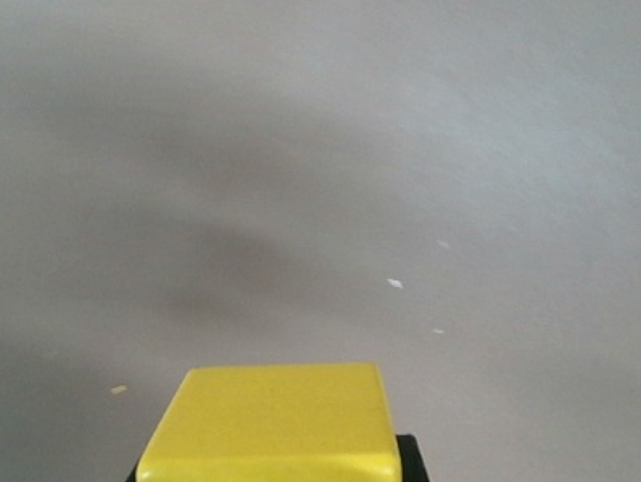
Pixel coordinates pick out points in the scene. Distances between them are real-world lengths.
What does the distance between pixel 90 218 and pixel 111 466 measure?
0.487 feet

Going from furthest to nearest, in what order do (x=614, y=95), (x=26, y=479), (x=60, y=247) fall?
(x=26, y=479) → (x=60, y=247) → (x=614, y=95)

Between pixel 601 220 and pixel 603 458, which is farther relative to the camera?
pixel 603 458

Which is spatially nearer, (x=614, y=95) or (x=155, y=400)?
(x=614, y=95)

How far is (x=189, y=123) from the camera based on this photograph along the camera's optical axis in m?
0.328

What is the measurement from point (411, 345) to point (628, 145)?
153 millimetres

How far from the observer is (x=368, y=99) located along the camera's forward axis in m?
0.319

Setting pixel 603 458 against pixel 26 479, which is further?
pixel 26 479

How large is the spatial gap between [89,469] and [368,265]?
0.207 meters

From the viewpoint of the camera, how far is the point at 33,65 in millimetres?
328

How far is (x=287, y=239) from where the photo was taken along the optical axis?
0.336 m

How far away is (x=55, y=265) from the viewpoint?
0.348 meters

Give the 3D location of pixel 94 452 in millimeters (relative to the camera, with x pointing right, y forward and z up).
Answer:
(-134, 368, -125)

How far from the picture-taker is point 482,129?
0.317 m

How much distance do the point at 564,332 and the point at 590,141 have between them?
10.2 cm

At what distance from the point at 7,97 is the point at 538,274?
0.980 ft

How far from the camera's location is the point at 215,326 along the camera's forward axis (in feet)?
1.141

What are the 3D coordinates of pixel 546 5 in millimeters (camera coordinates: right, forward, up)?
(111, 304, 116)

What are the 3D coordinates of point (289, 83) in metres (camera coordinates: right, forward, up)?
(-0.016, 0.320, 0.081)

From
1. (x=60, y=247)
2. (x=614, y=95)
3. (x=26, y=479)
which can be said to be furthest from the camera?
(x=26, y=479)

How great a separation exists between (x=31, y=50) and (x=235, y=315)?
177mm

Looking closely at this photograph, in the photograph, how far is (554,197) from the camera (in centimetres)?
32.1

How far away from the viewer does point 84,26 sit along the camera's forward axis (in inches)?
12.68
